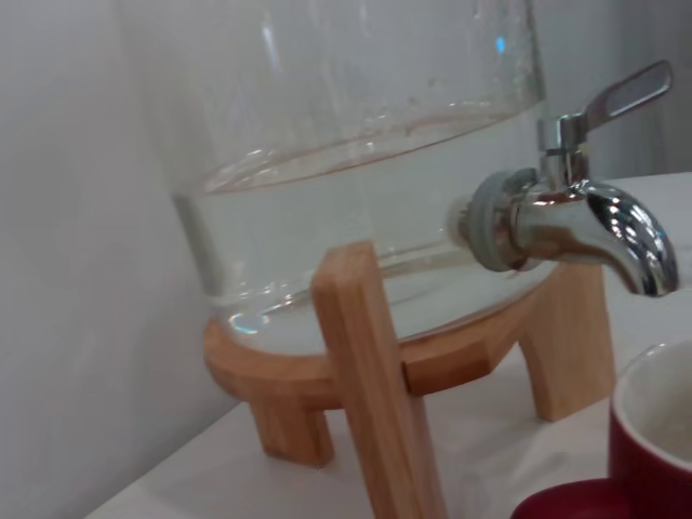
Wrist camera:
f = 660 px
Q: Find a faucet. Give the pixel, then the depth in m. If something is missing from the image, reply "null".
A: (x=584, y=216), 0.189 m
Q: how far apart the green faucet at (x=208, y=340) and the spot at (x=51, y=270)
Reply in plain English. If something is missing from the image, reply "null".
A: null
